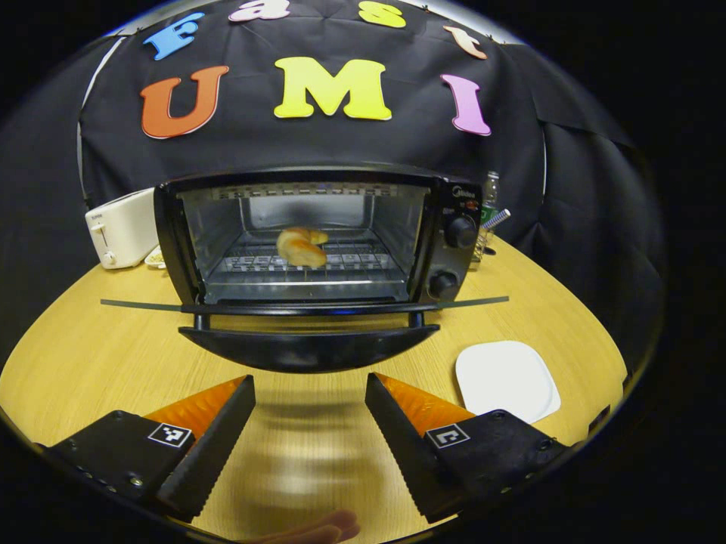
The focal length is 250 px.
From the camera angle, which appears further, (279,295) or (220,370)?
(279,295)

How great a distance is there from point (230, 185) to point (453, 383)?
0.288 metres

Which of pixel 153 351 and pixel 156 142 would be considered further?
pixel 156 142

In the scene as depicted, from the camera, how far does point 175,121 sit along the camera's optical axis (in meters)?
0.388

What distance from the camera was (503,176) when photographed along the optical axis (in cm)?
67.7

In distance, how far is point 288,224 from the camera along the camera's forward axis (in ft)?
1.342

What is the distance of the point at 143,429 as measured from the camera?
41 mm

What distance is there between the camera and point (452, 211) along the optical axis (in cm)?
21.1

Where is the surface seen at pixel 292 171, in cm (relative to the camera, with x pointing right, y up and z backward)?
(-5.3, 9.3, -17.3)

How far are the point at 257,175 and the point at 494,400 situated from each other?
0.309m

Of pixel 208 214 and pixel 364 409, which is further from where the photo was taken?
pixel 208 214

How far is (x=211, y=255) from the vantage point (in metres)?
0.247

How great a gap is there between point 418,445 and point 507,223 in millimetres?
921

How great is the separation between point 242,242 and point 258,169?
21.0cm

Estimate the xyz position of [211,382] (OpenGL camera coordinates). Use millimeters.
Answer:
(-136, -119, -170)

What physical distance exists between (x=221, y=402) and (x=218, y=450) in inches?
1.36

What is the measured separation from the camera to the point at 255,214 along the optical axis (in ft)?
1.257

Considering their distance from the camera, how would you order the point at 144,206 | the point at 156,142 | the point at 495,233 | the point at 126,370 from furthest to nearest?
the point at 495,233
the point at 156,142
the point at 144,206
the point at 126,370

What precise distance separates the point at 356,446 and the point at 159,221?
28.2 cm

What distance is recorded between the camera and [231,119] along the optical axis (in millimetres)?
447

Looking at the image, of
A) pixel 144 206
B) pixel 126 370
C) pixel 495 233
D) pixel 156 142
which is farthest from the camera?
pixel 495 233

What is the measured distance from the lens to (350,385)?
0.195 m

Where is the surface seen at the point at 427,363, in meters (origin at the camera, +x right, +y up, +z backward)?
(0.070, -0.104, -0.226)
